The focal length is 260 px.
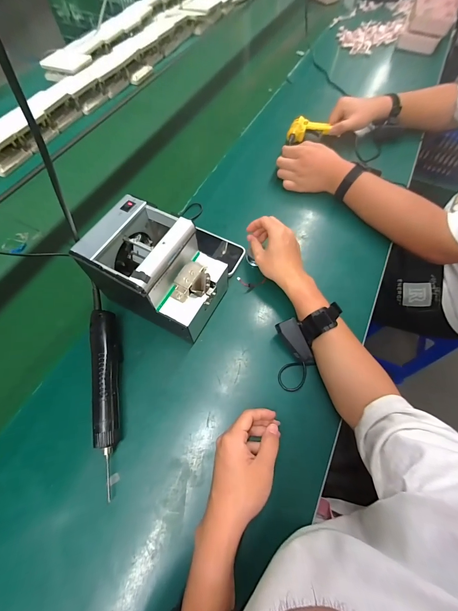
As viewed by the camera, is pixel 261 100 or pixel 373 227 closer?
pixel 373 227

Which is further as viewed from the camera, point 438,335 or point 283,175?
point 438,335

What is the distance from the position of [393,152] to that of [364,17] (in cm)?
84.4

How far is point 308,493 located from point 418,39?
1.403 m

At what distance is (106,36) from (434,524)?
4.681 feet

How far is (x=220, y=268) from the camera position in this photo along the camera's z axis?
1.343ft

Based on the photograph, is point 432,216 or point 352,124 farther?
point 352,124

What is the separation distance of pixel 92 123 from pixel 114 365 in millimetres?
769

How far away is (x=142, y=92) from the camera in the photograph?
2.711 feet

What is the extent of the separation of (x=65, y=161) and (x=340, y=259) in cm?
81.4

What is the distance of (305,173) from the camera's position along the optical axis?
0.569 m

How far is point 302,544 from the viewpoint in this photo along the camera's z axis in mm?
250

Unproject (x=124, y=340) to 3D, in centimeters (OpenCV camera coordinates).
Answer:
(-17.7, 5.9, 43.2)

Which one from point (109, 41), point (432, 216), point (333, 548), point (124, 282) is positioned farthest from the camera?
point (109, 41)

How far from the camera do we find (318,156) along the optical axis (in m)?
0.543

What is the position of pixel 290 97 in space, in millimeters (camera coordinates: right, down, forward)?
(185, -626, 769)

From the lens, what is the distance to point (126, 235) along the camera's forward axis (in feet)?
1.239

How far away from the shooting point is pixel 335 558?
0.753ft

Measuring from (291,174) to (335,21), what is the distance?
925 millimetres

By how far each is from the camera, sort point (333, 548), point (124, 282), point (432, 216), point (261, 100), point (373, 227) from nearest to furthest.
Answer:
1. point (333, 548)
2. point (124, 282)
3. point (432, 216)
4. point (373, 227)
5. point (261, 100)

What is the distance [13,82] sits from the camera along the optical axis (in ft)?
0.626

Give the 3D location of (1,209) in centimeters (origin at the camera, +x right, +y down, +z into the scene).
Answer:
(-53.3, -22.5, 59.8)

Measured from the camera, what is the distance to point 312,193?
0.607 meters
